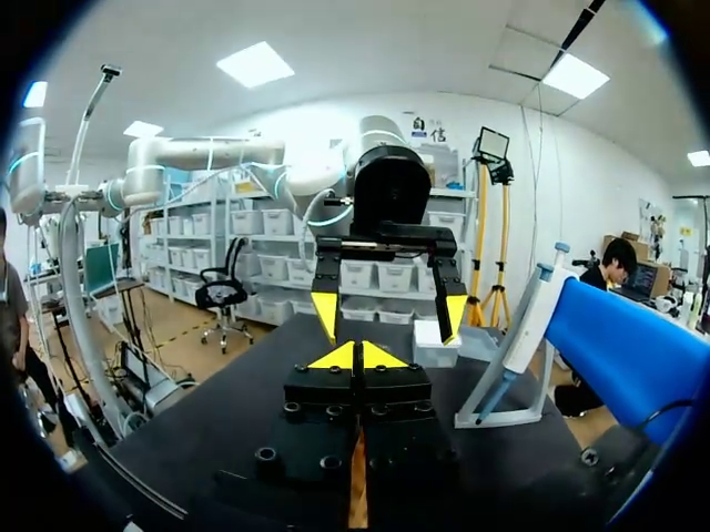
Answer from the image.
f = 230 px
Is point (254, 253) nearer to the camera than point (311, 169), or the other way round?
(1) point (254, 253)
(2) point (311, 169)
2
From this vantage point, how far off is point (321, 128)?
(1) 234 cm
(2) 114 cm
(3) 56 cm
1
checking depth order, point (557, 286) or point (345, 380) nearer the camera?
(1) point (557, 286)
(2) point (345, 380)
2
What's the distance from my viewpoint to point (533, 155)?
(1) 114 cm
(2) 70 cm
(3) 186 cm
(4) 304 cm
3
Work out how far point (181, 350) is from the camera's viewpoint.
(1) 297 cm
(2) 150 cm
2
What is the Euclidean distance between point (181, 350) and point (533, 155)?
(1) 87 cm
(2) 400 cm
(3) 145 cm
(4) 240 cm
2
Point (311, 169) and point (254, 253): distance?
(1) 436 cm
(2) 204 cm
2
